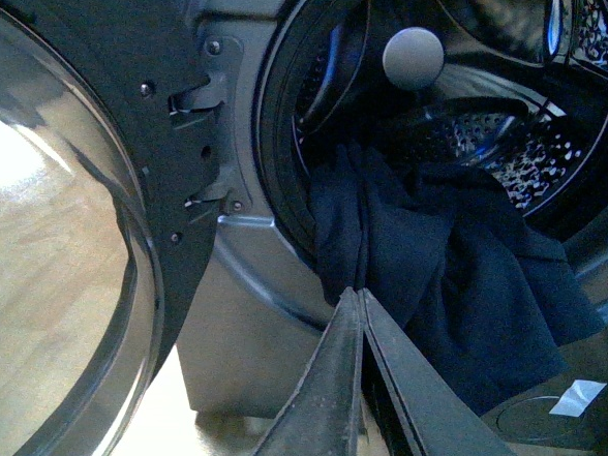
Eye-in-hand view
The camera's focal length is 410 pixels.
Depth to pixel (336, 381), please. Use cm. 6.8
Depth to pixel (593, 178), please. Use cm. 42.6
Depth to pixel (566, 211), please. Use cm. 45.6
Depth to pixel (78, 62), please. Use cm. 21.5
Depth to pixel (278, 85), please. Use cm. 34.5
Depth to pixel (179, 22), please. Use cm. 27.8
What's the range from the camera to pixel (541, 340) (cm)? 39.8
